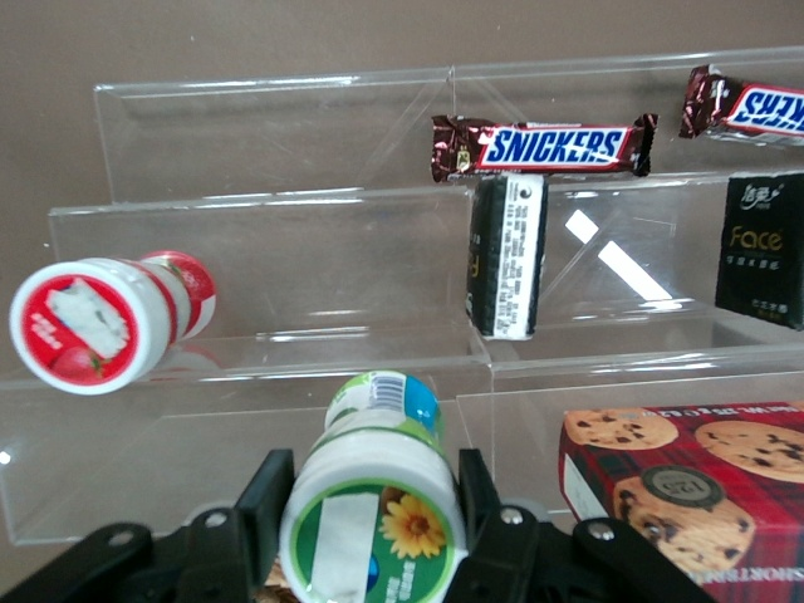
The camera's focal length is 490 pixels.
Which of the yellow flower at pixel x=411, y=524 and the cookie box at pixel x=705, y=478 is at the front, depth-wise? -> The yellow flower is closer to the camera.
